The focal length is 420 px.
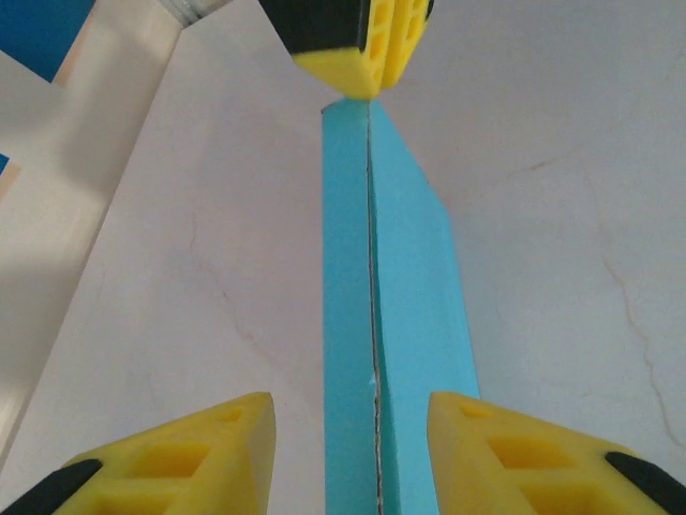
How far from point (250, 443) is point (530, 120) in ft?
0.975

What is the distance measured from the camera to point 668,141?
0.796ft

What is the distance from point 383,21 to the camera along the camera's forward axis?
164 mm

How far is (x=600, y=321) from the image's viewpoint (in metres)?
0.224

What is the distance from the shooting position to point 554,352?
0.230 m

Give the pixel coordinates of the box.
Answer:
(402,323)

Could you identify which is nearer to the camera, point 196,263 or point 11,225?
point 196,263

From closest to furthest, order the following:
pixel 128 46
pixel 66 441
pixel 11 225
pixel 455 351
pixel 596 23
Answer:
pixel 455 351, pixel 596 23, pixel 66 441, pixel 11 225, pixel 128 46

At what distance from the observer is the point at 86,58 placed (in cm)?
62.3

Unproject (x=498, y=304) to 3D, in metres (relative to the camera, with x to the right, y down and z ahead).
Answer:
(0.095, 0.029, 0.257)

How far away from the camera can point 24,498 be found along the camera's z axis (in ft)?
0.183

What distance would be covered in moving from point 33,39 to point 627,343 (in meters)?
0.751

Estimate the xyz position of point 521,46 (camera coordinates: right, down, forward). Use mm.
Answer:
(139, -165, 328)

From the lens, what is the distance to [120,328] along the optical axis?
1.552ft

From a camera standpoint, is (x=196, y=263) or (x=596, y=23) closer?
(x=596, y=23)

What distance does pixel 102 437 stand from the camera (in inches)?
16.28

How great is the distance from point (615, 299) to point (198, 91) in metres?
0.588

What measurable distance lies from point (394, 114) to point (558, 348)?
238 mm
